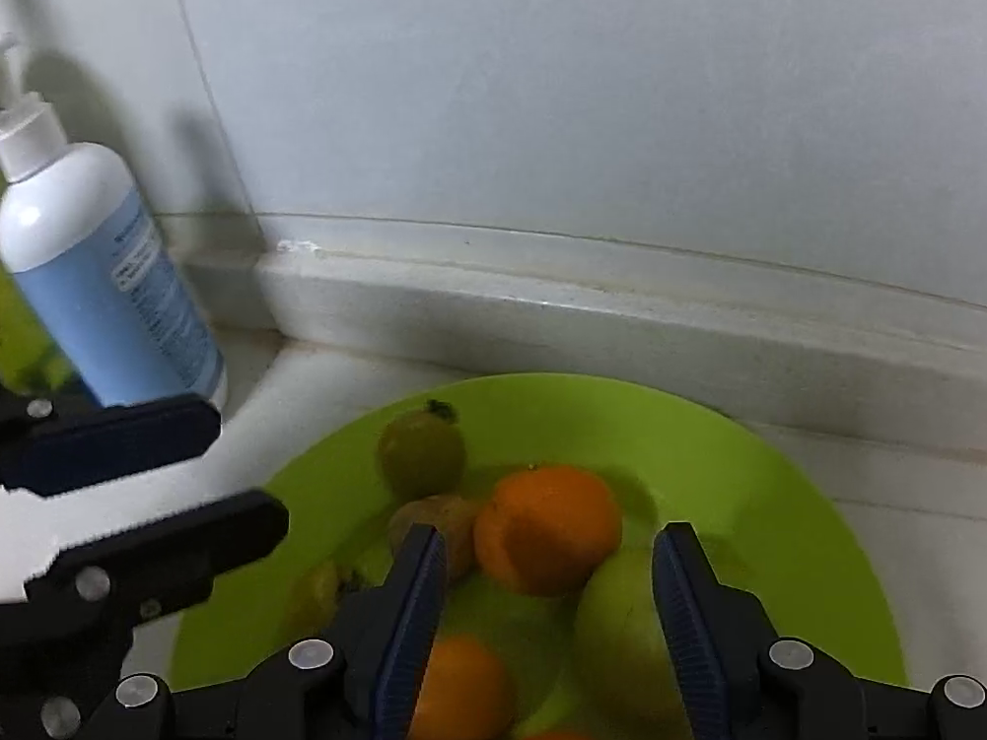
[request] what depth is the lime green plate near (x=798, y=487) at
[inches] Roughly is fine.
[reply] 7 inches
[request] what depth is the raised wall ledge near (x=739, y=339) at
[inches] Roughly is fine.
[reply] 8 inches
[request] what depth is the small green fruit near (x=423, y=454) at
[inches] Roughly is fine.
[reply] 7 inches
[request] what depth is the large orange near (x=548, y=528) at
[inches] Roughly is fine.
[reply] 6 inches
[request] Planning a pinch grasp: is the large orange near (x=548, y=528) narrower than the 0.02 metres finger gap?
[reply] nope
